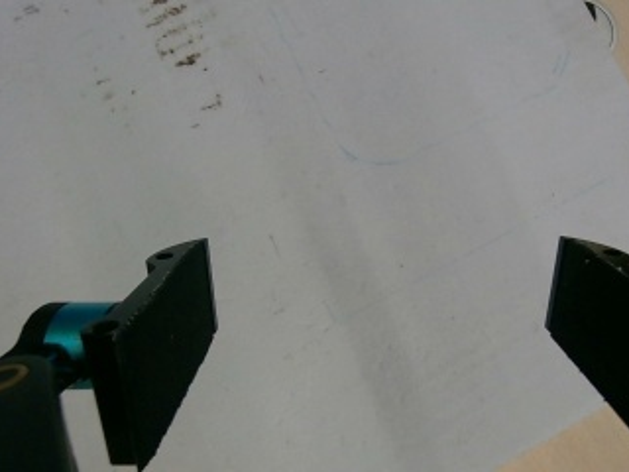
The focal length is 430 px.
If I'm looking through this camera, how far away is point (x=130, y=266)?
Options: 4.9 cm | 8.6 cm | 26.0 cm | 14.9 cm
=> 26.0 cm
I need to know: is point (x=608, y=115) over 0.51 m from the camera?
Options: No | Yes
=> No
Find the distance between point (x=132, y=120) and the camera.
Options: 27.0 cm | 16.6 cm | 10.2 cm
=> 27.0 cm
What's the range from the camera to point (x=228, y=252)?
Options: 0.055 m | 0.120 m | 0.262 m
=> 0.262 m
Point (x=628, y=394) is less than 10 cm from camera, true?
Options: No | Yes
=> Yes
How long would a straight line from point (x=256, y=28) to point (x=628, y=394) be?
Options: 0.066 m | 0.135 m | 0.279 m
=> 0.279 m
